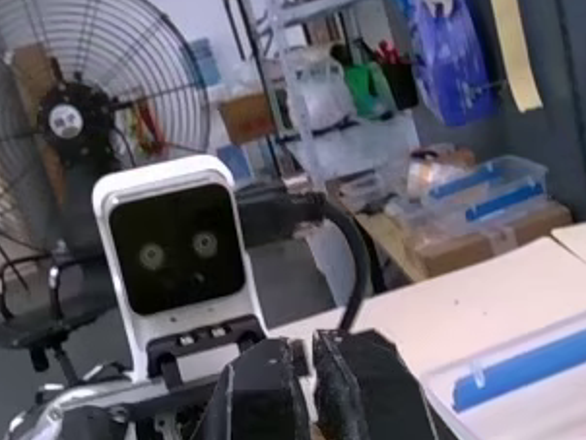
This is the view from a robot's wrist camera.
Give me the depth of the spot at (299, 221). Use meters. 0.255 m
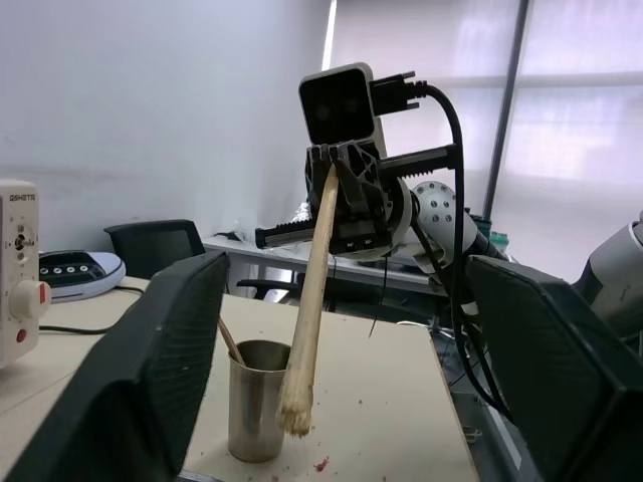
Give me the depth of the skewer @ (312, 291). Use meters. 0.113 m
